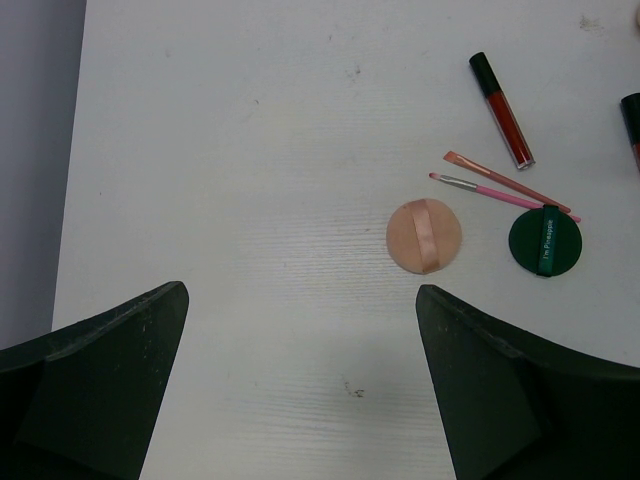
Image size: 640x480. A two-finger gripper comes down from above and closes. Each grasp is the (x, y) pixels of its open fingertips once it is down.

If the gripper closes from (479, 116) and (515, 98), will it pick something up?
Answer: Yes

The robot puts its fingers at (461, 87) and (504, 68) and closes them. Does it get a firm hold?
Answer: Yes

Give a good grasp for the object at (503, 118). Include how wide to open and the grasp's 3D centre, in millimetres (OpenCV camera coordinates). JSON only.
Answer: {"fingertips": [[478, 119], [520, 104]], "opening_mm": 35, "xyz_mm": [149, -110, 317]}

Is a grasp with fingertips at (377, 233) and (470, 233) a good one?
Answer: Yes

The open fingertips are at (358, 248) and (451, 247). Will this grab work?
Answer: No

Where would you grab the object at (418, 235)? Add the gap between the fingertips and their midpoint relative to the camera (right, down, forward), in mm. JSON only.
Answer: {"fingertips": [[378, 214], [469, 261]], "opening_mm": 80, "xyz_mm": [85, -7, 311]}

